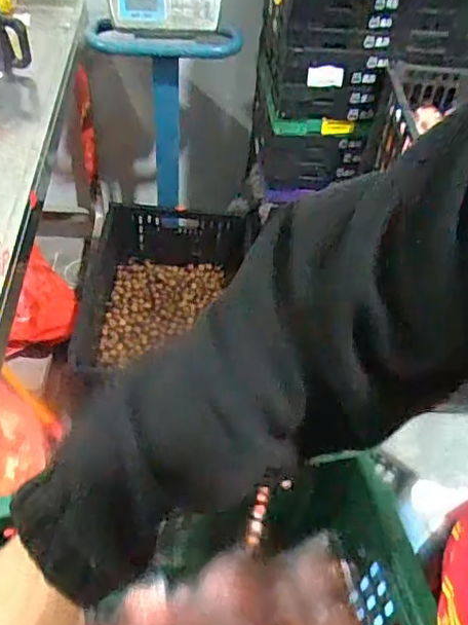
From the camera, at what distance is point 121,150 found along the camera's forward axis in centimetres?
175.4

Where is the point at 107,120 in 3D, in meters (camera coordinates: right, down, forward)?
(-0.347, -0.519, 1.624)

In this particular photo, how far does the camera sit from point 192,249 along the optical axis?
166.0 cm

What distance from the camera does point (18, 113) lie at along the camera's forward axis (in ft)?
4.033

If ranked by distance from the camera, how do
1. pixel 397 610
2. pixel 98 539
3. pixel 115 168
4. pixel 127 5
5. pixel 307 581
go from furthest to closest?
1. pixel 115 168
2. pixel 127 5
3. pixel 307 581
4. pixel 397 610
5. pixel 98 539

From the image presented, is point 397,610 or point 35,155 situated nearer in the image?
point 397,610

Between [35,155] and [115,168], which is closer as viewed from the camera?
[35,155]

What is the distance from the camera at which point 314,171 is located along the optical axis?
1.505m

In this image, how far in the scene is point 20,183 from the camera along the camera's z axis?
0.954m

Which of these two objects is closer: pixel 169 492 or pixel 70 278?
pixel 169 492

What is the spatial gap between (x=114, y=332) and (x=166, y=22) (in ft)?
2.372

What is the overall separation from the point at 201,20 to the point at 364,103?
406mm

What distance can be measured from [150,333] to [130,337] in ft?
0.172

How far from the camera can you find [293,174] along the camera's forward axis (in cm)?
151.7

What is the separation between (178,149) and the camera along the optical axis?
1758 millimetres

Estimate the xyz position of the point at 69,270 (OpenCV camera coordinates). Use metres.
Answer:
(-0.540, -0.134, 1.915)

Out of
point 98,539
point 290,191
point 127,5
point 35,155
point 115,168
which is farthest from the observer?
point 115,168

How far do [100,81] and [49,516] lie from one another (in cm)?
134.5

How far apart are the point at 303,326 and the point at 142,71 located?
1.225 m

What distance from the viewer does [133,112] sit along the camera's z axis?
62.03 inches

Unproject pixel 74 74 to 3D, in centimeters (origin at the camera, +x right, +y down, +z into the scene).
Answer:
(-38.2, -56.4, 142.5)

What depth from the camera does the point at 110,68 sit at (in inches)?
54.50

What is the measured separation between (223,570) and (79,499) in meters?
0.277
